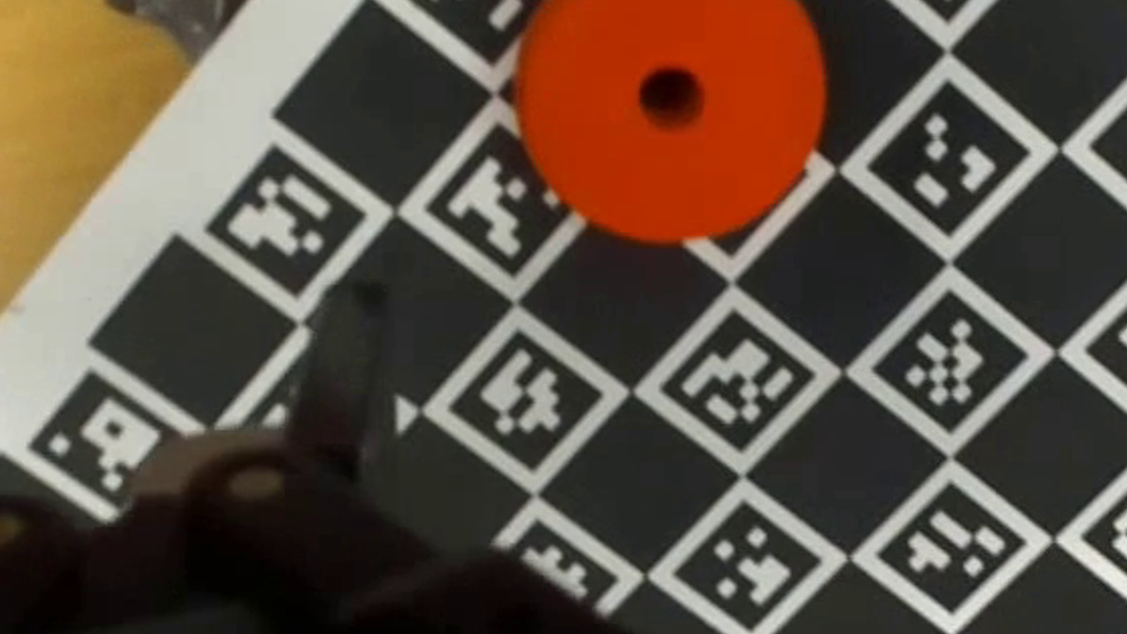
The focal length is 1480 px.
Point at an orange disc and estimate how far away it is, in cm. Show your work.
Pixel: (667, 49)
Edges: (518, 88), (825, 88)
Span in pixels = 825 - 518 = 307 px
Real span ≈ 3.6 cm
Distance from the camera = focal length * real span / span in pixels = 1480 * 3.6 / 307 = 17.4 cm
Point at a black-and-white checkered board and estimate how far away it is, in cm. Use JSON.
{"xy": [794, 429], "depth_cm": 19.9}
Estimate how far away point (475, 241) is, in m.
0.19
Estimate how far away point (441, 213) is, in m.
0.19
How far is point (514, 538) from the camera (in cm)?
20.3
